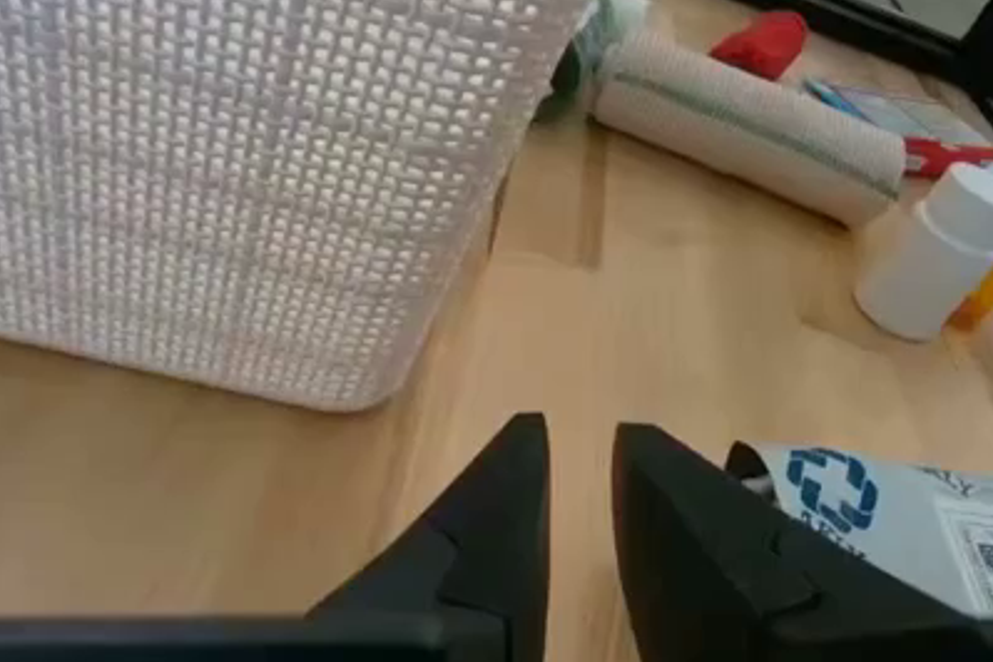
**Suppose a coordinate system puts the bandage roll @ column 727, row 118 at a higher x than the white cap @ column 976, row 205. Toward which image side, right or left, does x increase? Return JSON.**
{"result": "left"}

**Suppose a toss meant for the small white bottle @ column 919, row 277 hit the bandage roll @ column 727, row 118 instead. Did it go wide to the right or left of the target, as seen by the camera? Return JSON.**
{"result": "left"}

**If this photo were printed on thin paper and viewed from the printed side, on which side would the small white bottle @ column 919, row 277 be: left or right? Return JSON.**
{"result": "right"}

